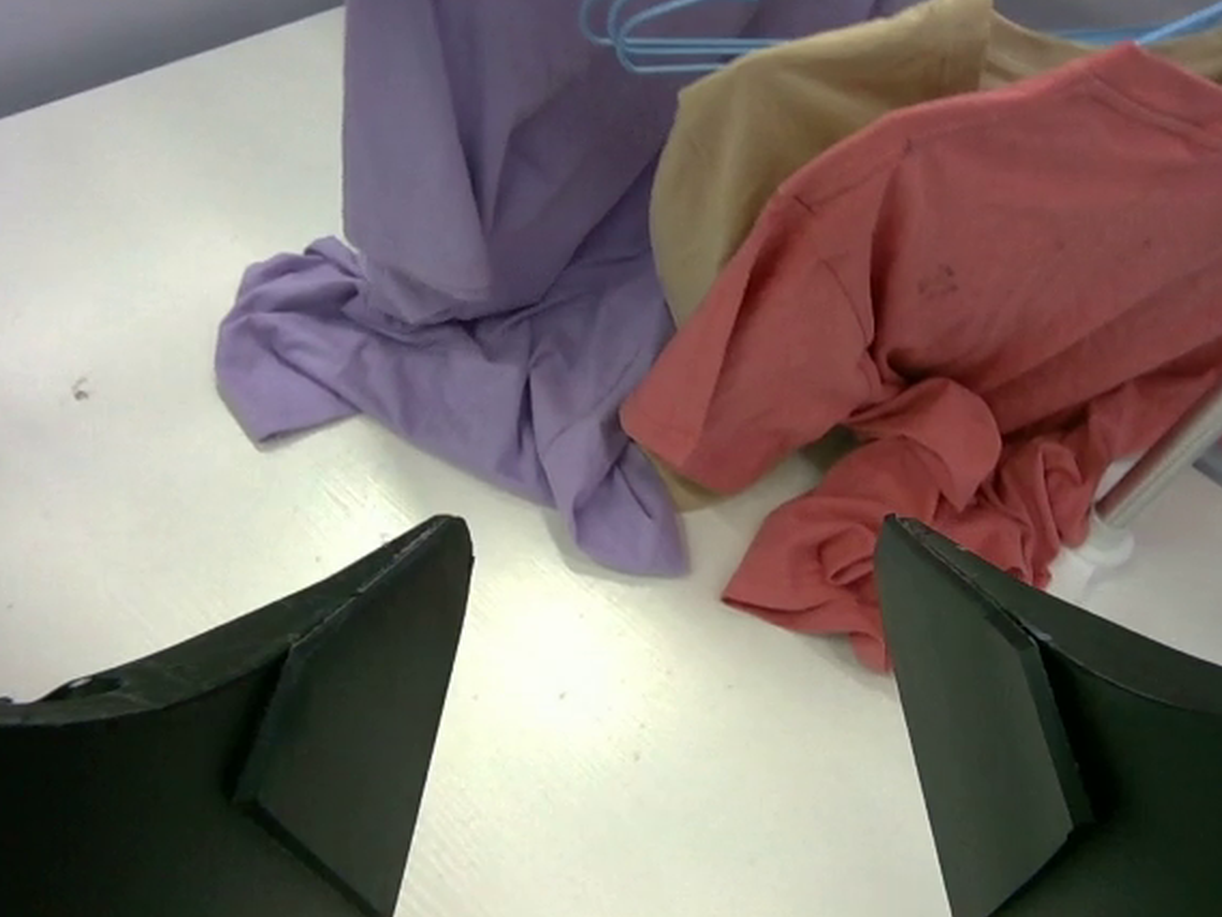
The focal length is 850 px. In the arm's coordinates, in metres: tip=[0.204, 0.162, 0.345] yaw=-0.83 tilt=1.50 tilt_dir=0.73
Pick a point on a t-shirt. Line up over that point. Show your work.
T-shirt: at (769, 112)
Where the gripper would land: (552, 866)
Offset right in the image ≈ 0.054 m
Offset up in the image ≈ 0.246 m
Image right, in the arm's axes = (cos(yaw), sin(yaw)) = (cos(-0.83), sin(-0.83)) = (0.675, -0.738)
Image up, in the arm's axes = (-sin(yaw), cos(yaw)) = (0.738, 0.675)
Move = offset right × image right + offset up × image up = 0.054 × (0.675, -0.738) + 0.246 × (0.738, 0.675) = (0.218, 0.126) m
Target = tip + move = (0.204, 0.162) + (0.218, 0.126) = (0.422, 0.288) m
Distance to move = √(0.218² + 0.126²) = 0.252 m
Lined up to begin with (within 0.02 m)? 0.252 ≥ 0.02, so no
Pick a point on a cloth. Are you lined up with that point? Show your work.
Cloth: at (1012, 278)
Where the gripper would land: (552, 866)
Offset right in the image ≈ 0.209 m
Offset up in the image ≈ 0.256 m
Image right, in the arm's axes = (cos(yaw), sin(yaw)) = (cos(-0.83), sin(-0.83)) = (0.675, -0.738)
Image up, in the arm's axes = (-sin(yaw), cos(yaw)) = (0.738, 0.675)
Move = offset right × image right + offset up × image up = 0.209 × (0.675, -0.738) + 0.256 × (0.738, 0.675) = (0.330, 0.019) m
Target = tip + move = (0.204, 0.162) + (0.330, 0.019) = (0.534, 0.181) m
Distance to move = √(0.330² + 0.019²) = 0.331 m
Lined up (within 0.02 m)? 0.331 ≥ 0.02, so no
